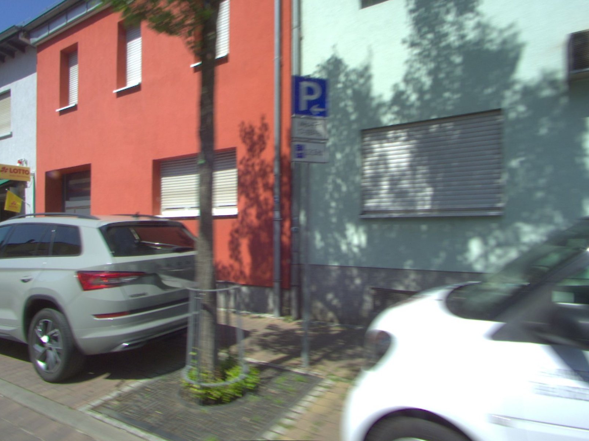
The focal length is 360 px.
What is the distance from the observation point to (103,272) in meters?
3.34

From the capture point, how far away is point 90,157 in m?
8.85

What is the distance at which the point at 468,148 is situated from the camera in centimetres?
491

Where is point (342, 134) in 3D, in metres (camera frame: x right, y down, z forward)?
(0.75, -1.29, 5.71)

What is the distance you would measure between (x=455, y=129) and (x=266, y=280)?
362 cm

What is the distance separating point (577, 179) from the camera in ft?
14.2

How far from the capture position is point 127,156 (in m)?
8.17

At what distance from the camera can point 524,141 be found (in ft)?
15.0

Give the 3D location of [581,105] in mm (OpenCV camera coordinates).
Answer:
(3269, -1259, 4322)

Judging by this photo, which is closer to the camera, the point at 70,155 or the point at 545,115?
the point at 545,115

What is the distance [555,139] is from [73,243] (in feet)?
17.8

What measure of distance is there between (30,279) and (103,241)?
0.92 m

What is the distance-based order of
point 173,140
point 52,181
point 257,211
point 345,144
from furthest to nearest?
1. point 52,181
2. point 173,140
3. point 257,211
4. point 345,144

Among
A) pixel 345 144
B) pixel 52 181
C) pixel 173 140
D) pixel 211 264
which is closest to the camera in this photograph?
pixel 211 264

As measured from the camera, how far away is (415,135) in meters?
5.24

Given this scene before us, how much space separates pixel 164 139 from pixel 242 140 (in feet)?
6.84

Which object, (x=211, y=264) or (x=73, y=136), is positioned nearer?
(x=211, y=264)

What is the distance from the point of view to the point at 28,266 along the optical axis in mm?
3587

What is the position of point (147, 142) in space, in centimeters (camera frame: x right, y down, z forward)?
(-324, -167, 784)

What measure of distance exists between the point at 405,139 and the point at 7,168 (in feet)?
34.7

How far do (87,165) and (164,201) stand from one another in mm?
3201

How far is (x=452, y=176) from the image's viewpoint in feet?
16.4

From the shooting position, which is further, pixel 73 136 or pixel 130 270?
pixel 73 136
